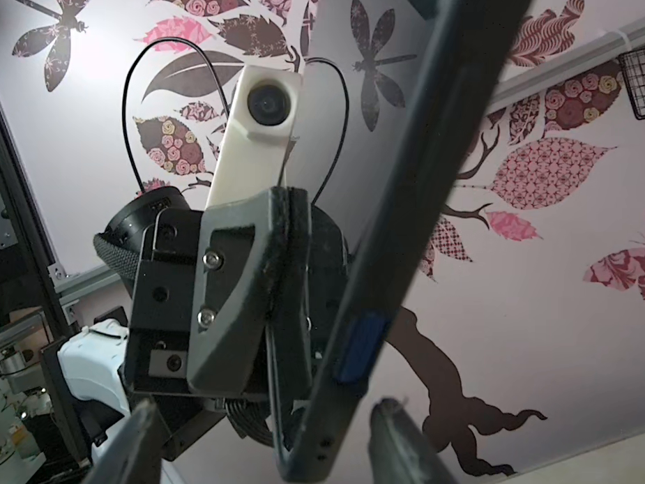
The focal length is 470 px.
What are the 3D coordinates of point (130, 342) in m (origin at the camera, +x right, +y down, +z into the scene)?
(-0.076, 0.036, 0.184)

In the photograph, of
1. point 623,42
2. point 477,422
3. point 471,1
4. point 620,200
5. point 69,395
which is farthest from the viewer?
point 477,422

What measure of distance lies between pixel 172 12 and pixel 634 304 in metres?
0.779

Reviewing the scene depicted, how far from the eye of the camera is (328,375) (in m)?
0.085

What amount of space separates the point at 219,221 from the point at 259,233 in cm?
4.5

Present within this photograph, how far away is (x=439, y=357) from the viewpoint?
754 millimetres

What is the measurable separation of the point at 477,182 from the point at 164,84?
0.488 meters

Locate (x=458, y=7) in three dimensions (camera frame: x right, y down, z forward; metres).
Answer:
(0.015, -0.024, 0.050)

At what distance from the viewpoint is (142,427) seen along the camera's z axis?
89mm

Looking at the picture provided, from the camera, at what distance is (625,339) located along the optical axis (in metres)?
0.750

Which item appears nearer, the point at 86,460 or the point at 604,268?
the point at 86,460

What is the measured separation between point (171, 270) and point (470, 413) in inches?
26.49

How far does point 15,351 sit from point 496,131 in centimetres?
92.0

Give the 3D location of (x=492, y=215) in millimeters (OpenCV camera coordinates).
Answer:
(241, -44, 720)

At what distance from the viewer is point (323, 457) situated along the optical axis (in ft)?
0.321

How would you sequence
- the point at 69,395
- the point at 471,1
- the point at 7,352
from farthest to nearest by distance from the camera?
the point at 7,352 > the point at 69,395 > the point at 471,1

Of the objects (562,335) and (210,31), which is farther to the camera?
(562,335)

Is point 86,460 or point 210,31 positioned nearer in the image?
point 86,460

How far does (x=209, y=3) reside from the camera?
657mm

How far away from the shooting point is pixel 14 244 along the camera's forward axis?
80.5cm

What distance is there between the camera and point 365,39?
0.086m

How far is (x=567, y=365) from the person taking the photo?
0.755 metres

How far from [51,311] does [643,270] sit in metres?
0.864
